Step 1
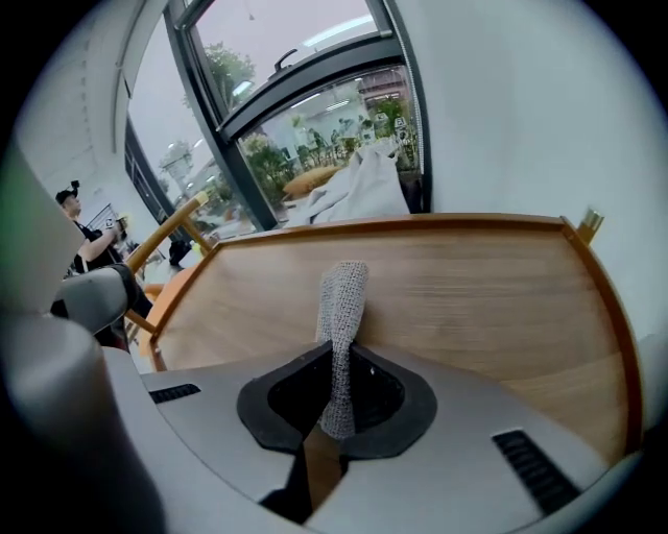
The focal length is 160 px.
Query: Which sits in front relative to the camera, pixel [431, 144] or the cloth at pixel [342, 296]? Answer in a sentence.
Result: Looking at pixel [431, 144] and the cloth at pixel [342, 296], the camera sits closer to the cloth at pixel [342, 296].
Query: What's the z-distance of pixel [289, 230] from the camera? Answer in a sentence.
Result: In camera coordinates, pixel [289, 230] has a depth of 23.3 cm.
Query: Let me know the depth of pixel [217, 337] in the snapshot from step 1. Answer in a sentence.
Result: In camera coordinates, pixel [217, 337] in the snapshot from step 1 has a depth of 15.1 cm.
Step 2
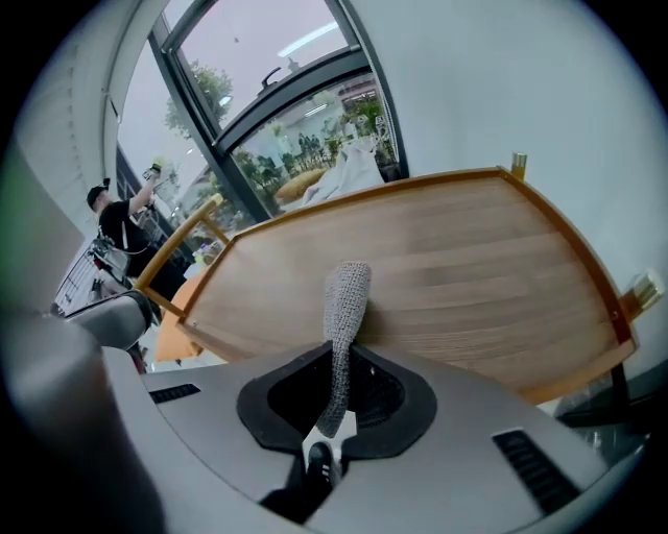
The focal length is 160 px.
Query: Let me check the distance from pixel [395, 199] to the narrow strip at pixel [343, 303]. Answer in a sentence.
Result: The 3D distance between pixel [395, 199] and the narrow strip at pixel [343, 303] comes to 19.1 cm.
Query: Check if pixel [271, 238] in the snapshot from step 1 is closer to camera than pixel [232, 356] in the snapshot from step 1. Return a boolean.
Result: false
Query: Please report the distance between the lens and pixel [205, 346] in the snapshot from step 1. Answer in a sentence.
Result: Pixel [205, 346] in the snapshot from step 1 lies at roughly 14.7 cm from the camera.
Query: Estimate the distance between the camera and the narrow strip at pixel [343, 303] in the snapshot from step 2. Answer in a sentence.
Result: The distance between the lens and the narrow strip at pixel [343, 303] in the snapshot from step 2 is 10.6 cm.
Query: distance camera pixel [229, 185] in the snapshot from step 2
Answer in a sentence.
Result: The scene depth at pixel [229, 185] in the snapshot from step 2 is 73.4 cm.
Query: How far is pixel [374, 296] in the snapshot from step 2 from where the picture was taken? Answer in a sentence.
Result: Along the camera's viewing axis, pixel [374, 296] in the snapshot from step 2 is 13.9 cm out.
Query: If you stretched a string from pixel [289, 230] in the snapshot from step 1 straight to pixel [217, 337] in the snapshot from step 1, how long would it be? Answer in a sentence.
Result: distance from pixel [289, 230] in the snapshot from step 1 to pixel [217, 337] in the snapshot from step 1 is roughly 17.6 cm
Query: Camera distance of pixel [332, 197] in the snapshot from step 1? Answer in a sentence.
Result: The distance from the camera to pixel [332, 197] in the snapshot from step 1 is 50.2 cm.
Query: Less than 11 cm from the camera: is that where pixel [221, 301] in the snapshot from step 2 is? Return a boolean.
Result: false
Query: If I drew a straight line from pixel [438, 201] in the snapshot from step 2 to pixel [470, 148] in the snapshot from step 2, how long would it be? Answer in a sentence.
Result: As the crow flies, pixel [438, 201] in the snapshot from step 2 to pixel [470, 148] in the snapshot from step 2 is 27.8 cm.
